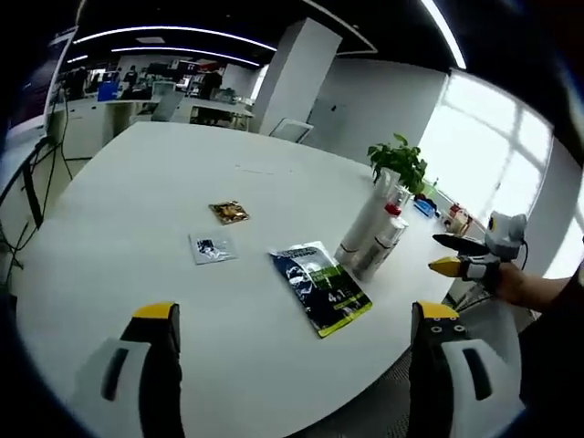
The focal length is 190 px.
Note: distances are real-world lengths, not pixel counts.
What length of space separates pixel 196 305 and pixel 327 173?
763mm

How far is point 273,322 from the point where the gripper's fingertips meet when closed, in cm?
11.1

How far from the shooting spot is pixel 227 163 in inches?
21.46

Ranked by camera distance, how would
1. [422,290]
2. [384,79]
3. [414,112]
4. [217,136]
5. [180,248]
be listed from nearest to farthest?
[180,248], [422,290], [217,136], [414,112], [384,79]

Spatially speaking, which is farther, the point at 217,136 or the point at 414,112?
the point at 414,112

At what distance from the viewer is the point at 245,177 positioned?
1.653 ft

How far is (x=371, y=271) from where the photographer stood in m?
0.31

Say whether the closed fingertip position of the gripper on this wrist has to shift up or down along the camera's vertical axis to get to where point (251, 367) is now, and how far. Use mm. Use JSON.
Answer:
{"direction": "down", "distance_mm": 101}

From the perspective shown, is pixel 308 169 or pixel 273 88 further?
pixel 273 88

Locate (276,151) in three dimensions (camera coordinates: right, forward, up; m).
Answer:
(-0.091, 0.856, 0.311)

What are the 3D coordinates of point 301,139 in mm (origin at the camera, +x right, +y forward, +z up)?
(51, 1543, 678)

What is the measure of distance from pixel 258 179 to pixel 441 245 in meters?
0.80

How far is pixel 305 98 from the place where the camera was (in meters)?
2.60

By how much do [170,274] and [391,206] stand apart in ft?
1.18

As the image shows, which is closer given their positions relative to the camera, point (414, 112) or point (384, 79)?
point (414, 112)

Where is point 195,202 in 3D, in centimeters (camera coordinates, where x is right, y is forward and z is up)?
(-19.4, 33.8, 3.2)

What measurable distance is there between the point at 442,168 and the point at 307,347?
8.522 ft

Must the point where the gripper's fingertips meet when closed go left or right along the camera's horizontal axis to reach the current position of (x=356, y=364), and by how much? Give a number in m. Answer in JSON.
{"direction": "right", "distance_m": 0.079}

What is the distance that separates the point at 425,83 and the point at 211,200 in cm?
313.7

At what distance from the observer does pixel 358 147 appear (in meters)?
2.82

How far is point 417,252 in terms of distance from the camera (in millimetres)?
514

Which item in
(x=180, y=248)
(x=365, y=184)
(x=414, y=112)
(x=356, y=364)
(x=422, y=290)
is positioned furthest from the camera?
(x=414, y=112)

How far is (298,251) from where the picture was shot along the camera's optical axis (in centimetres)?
32.6

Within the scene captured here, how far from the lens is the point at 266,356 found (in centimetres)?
16.6

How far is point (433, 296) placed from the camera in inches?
13.81

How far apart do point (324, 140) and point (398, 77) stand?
1.83 meters

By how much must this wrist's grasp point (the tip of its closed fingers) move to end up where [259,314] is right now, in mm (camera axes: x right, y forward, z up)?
(-40, 83, -64)
